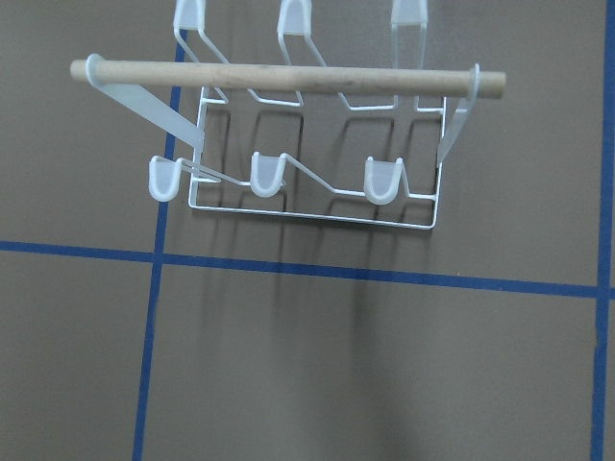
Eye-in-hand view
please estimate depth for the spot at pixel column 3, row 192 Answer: roughly 18.4 inches
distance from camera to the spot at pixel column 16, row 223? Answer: roughly 18.2 inches
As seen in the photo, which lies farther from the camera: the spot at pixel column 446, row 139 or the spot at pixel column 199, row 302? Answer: the spot at pixel column 199, row 302
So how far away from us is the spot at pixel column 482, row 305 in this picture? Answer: roughly 15.1 inches
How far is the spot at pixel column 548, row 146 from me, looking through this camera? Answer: roughly 15.1 inches
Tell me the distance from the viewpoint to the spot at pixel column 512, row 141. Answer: roughly 15.3 inches
